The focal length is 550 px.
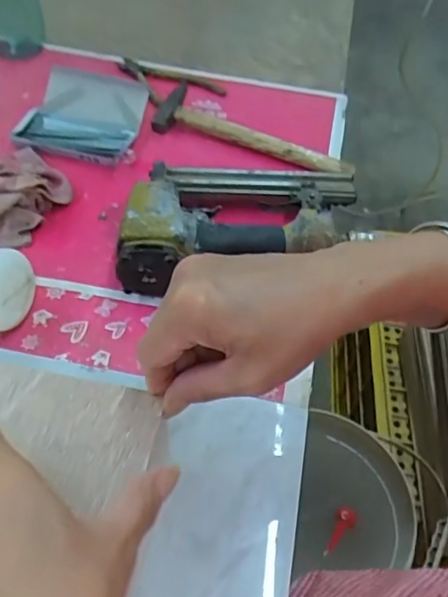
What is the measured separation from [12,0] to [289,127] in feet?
1.359

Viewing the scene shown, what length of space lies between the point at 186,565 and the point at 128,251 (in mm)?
238

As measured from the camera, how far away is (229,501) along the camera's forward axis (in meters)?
0.374

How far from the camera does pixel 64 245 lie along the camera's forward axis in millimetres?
545

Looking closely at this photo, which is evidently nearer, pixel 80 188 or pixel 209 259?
pixel 209 259

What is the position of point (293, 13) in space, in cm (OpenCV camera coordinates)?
(11.9, -48.7, 92.3)

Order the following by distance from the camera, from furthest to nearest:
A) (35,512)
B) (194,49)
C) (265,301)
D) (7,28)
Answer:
1. (194,49)
2. (7,28)
3. (265,301)
4. (35,512)

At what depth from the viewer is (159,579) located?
337 millimetres

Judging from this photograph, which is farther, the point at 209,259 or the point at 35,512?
the point at 209,259

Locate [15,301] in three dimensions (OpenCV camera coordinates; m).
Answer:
(-0.166, 0.002, 0.453)

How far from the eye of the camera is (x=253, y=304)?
0.273m

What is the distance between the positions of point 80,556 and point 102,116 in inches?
21.61

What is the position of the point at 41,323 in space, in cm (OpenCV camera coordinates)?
(-15.4, 2.1, 47.8)

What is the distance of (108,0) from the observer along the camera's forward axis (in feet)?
3.156

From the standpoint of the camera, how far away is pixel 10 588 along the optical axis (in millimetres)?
189

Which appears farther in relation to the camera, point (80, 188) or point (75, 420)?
point (80, 188)

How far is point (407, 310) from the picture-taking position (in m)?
0.296

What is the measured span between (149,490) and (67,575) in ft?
0.224

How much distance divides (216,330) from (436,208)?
1515 mm

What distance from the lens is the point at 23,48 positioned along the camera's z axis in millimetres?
766

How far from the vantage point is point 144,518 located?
0.818 feet

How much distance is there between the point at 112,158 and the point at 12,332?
0.236 meters

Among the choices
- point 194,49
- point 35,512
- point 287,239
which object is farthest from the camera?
point 194,49
